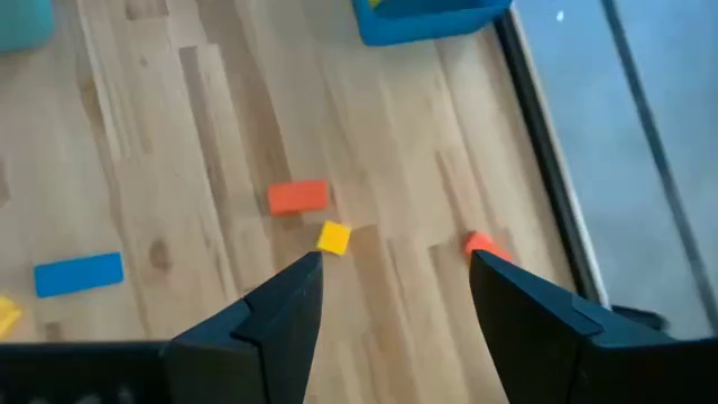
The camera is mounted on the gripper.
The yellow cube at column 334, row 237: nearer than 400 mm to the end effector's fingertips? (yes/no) Yes.
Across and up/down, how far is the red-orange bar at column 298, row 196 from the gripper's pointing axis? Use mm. Left by 82 mm, then down by 75 mm.
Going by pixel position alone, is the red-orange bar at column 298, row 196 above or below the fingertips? Above.
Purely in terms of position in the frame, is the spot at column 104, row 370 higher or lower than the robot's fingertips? Lower.
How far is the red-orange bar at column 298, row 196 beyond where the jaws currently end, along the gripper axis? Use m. 0.269 m.
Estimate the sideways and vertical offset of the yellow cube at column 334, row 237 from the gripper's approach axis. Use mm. Left by 44 mm, then down by 117 mm.
